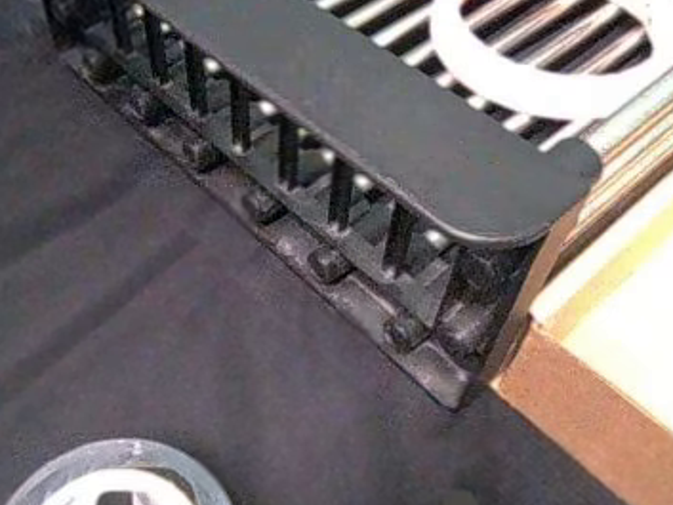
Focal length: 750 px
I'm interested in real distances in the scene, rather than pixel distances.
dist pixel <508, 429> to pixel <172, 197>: 5 inches.
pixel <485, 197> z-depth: 6 inches.
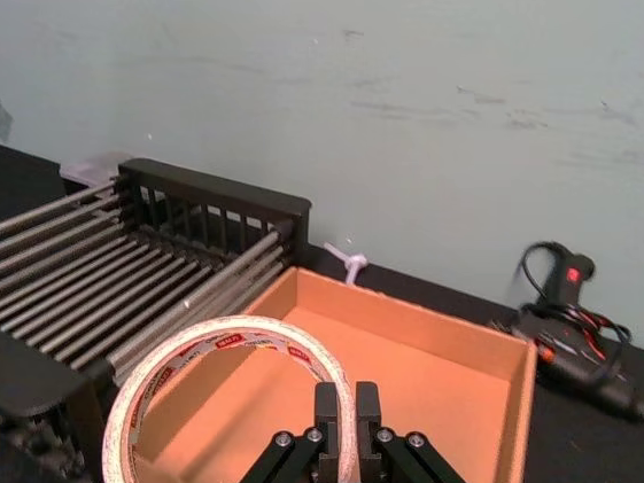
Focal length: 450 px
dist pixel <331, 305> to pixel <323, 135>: 7 inches.
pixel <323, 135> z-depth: 18 inches.
